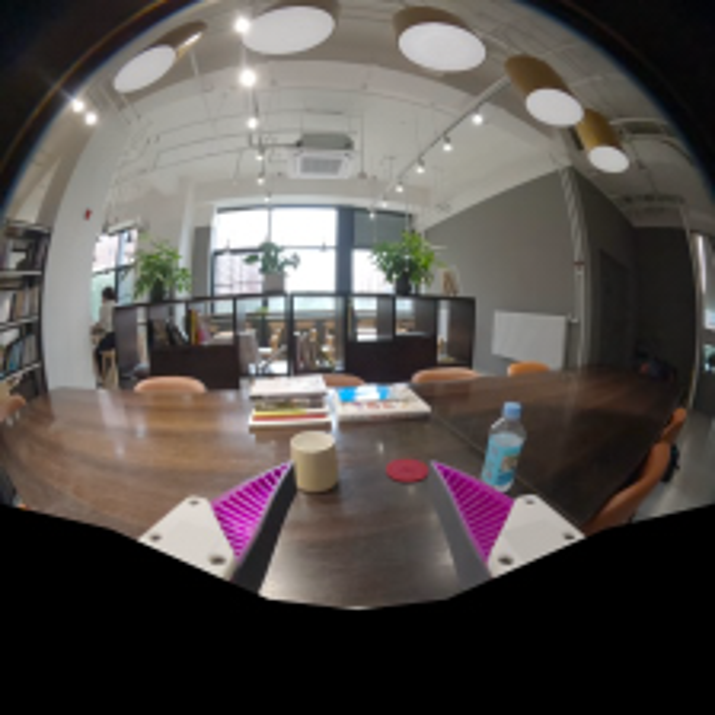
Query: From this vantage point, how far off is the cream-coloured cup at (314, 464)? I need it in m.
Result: 0.47 meters
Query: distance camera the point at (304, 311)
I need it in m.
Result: 6.35 meters
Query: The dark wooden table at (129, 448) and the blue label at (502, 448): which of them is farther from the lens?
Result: The dark wooden table
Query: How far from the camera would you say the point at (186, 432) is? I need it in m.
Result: 0.67 meters
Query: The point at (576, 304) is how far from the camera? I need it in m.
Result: 2.56 meters
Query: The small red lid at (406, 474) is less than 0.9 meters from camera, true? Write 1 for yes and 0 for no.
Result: 1
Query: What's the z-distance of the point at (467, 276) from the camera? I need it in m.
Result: 5.07 meters
